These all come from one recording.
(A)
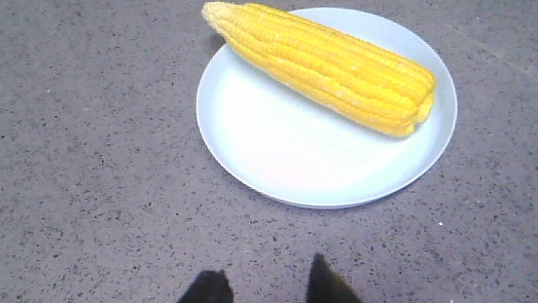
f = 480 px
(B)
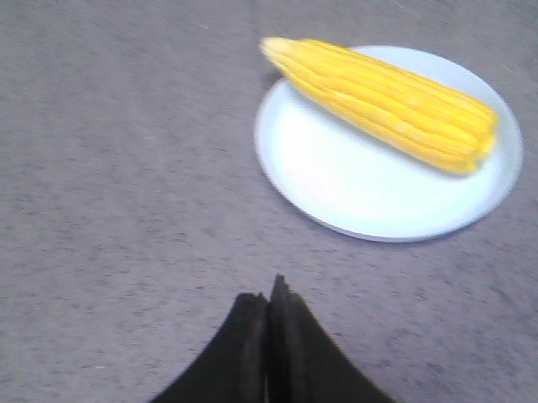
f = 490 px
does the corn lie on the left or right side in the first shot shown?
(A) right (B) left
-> A
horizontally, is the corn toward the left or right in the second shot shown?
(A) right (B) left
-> A
